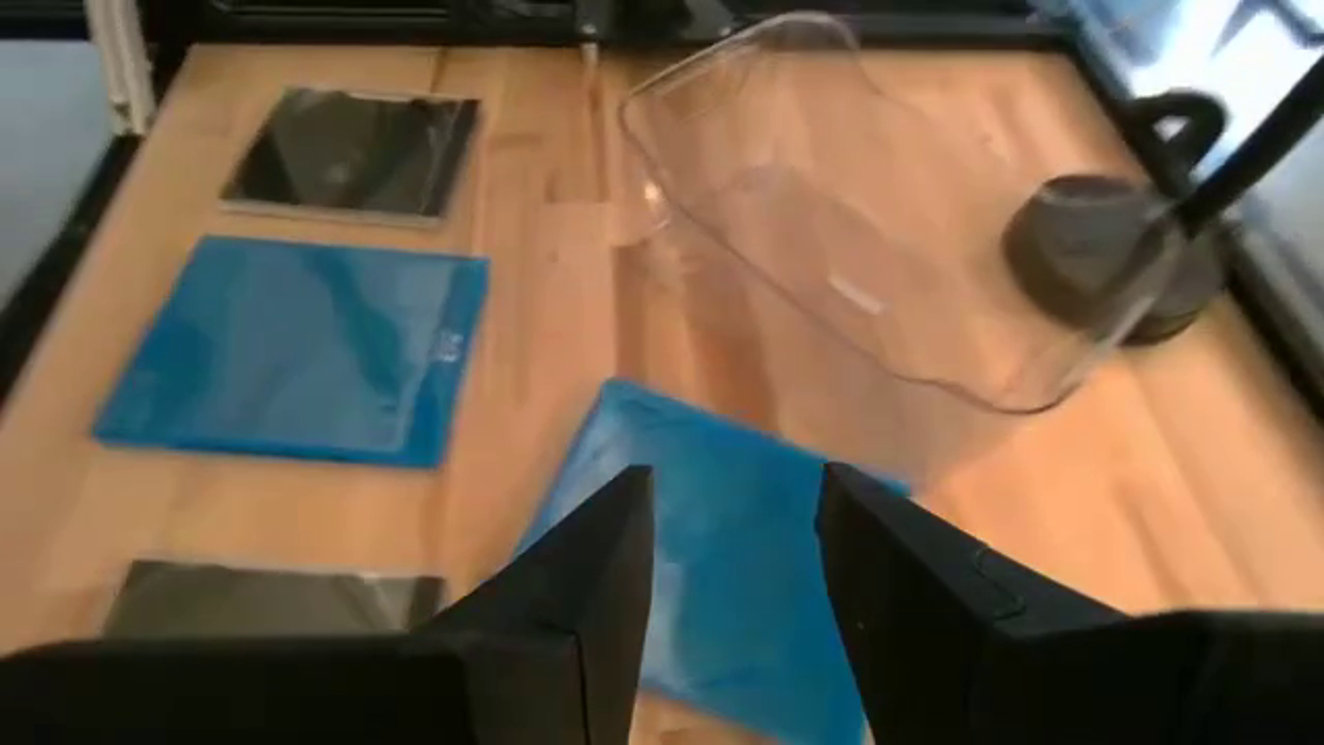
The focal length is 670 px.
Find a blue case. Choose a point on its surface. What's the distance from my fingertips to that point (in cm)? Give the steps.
Where the fingertips would meet: pixel (739, 489), depth ≈ 10.9 cm
Blue case: pixel (301, 359), depth ≈ 37.3 cm
Forward = object depth − fingertip depth = 37.3 − 10.9 = 26.4 cm
Right of the fingertips ≈ -22.0 cm
Down from the fingertips ≈ -2.7 cm
Total distance = √(forward² + right² + down²) = √(26.4² + (-22.0)² + (-2.7)²) = 34.5 cm
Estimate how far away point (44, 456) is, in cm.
33.6
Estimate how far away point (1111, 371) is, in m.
0.403
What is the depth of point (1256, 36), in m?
0.529
